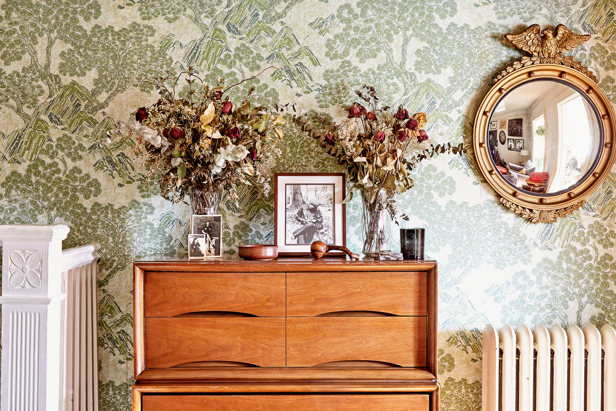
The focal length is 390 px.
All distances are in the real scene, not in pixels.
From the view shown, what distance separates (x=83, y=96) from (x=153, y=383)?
1.41 metres

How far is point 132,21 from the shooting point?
6.42 feet

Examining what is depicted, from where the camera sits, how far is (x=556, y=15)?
1.97m

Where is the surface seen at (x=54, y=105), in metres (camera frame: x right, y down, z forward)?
(-1.27, -0.50, 1.96)

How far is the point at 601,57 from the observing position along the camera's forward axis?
197 centimetres

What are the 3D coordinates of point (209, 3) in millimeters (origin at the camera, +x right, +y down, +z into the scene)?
(-490, -1002, 1958)

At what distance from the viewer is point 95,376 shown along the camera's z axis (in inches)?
73.8

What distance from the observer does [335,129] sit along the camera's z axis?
73.9 inches

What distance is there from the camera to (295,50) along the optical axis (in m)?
1.96

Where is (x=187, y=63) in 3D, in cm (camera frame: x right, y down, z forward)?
(-60, -71, 195)

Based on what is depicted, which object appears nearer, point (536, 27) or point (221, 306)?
point (221, 306)

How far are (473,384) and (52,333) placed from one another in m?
1.85

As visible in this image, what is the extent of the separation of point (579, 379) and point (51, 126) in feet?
9.15

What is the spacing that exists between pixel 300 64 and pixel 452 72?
76 cm

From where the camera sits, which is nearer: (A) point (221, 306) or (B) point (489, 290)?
(A) point (221, 306)

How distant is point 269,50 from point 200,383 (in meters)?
1.54

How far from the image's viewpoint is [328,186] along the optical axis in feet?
5.92

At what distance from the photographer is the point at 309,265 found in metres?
1.52

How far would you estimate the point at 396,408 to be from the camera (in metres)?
1.50

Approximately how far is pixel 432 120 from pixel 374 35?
51cm

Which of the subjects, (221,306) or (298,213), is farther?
(298,213)
